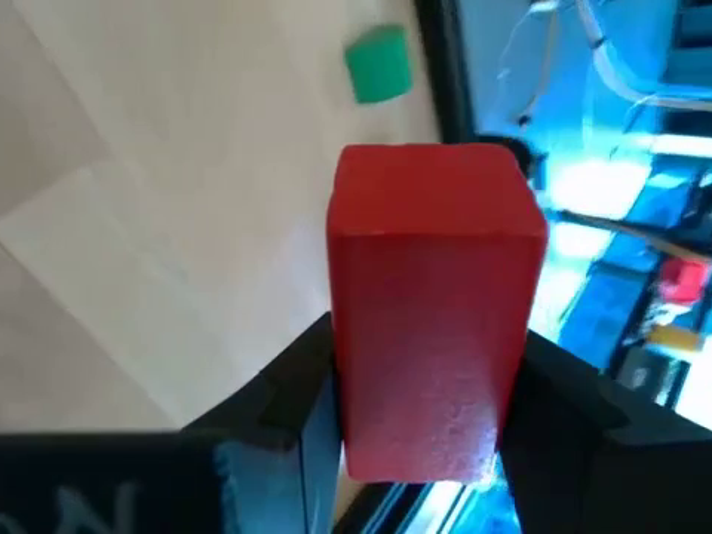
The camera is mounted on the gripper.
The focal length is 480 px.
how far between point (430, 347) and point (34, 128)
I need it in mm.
Best guess: 153 mm.

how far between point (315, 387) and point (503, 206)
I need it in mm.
Best guess: 39 mm.

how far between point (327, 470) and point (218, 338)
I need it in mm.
Best guess: 161 mm.

